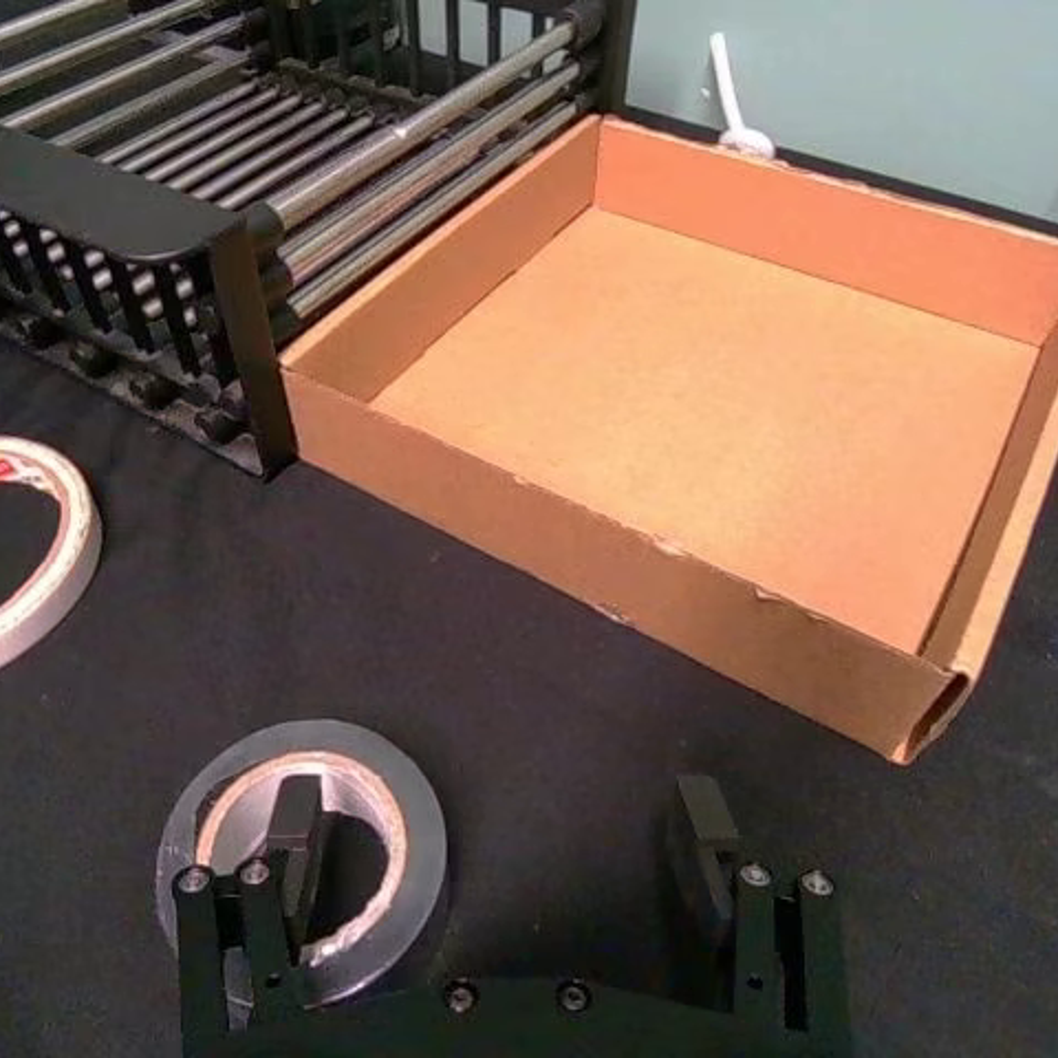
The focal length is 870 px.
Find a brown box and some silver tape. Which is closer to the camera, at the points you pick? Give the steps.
Brown box: at (598, 563), depth ≈ 22.9 cm
Silver tape: at (406, 838), depth ≈ 18.9 cm
Depths: 18.9 < 22.9
Closer: silver tape
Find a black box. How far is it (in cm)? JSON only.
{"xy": [42, 188], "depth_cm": 22.9}
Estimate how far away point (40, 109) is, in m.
0.369
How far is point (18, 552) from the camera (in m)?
0.258
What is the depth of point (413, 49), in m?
0.404
